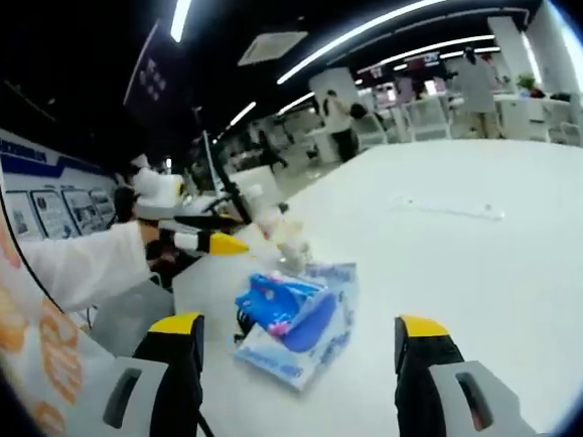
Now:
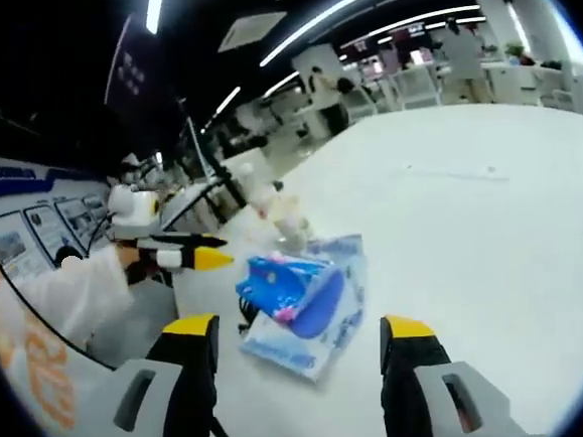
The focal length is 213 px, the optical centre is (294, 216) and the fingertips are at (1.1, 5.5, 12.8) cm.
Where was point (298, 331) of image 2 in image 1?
[289, 345]
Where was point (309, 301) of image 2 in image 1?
[302, 319]
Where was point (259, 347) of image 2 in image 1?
[252, 356]
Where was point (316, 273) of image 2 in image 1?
[311, 295]
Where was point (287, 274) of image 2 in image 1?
[284, 293]
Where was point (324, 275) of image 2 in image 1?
[318, 297]
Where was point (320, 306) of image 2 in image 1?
[312, 324]
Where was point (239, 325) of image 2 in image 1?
[235, 335]
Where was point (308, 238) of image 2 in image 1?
[307, 261]
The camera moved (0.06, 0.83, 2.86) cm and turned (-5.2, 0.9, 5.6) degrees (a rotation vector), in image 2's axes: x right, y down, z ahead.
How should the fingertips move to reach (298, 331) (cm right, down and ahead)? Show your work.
Same point in image 1: (289, 345)
Lens distortion: too large to triangulate
Estimated depth: about 22.6 cm
Right of the camera: about 0.5 cm
Down from the camera: about 13.7 cm
Offset = (right, down, depth) - fingertips = (0.5, 13.7, 22.6) - (1.1, 5.5, 12.8) = (-0.6, 8.2, 9.8) cm
Would closing now pinch that exact spot? no
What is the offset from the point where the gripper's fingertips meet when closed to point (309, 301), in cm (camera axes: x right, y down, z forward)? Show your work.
Same point in image 1: (302, 319)
Lens distortion: small
Corrected for the turn = (302, 319) rotated by (5.2, -0.9, -5.6) degrees = (307, 295)
Shift in y = 295 - 301 = -6 px, too small to triangulate
Estimated depth: about 24.6 cm
Right of the camera: about 1.9 cm
Down from the camera: about 10.4 cm
Offset = (right, down, depth) - fingertips = (1.9, 10.4, 24.6) - (1.1, 5.5, 12.8) = (0.8, 4.9, 11.8) cm
Would closing now pinch that exact spot? no
